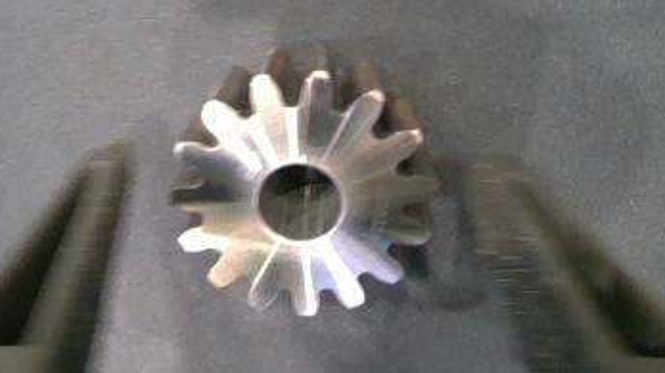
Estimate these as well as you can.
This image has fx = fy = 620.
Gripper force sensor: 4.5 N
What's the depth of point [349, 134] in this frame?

107 mm

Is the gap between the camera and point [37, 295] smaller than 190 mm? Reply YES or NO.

YES

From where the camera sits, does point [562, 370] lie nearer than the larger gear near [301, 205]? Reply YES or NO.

YES

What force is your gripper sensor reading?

My gripper force sensor reads 4.5 N.

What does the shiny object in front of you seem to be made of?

Metal

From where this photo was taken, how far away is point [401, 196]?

112 mm

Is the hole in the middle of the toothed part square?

No, it's round.

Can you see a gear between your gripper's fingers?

Yes, there is a gear between them.

